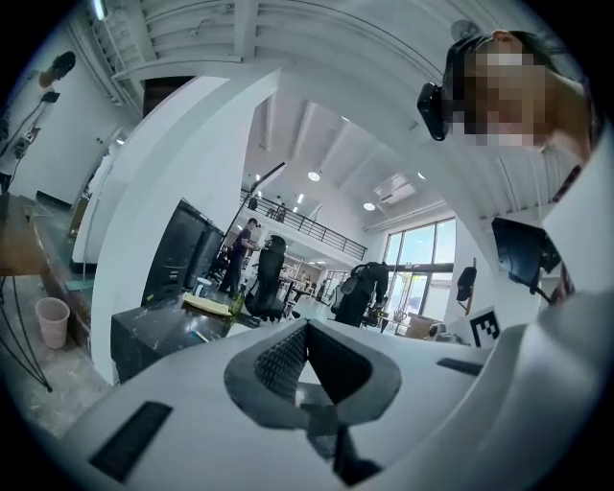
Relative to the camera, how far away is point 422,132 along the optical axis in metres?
0.979

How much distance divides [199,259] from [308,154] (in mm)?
6758

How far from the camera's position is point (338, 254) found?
703.1 cm

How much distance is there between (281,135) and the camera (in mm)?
5784

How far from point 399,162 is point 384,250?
401.9 cm

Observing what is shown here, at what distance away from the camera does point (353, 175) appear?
618.3cm

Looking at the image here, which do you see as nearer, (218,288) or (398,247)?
(218,288)

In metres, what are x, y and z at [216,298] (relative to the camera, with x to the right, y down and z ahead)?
(-1.494, 0.870, 2.089)

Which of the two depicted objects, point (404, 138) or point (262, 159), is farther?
point (262, 159)

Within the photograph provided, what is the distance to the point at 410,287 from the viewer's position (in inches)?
191.41

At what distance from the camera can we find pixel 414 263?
5015 mm

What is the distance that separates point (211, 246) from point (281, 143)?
261.98 inches

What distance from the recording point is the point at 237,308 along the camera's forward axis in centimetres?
64.1

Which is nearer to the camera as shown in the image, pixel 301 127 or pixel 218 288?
pixel 218 288

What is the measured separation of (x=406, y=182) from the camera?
4719 millimetres

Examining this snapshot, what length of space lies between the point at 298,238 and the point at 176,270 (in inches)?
234.00

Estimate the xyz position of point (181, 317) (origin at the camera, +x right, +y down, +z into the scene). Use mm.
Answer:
(-435, 250, 380)

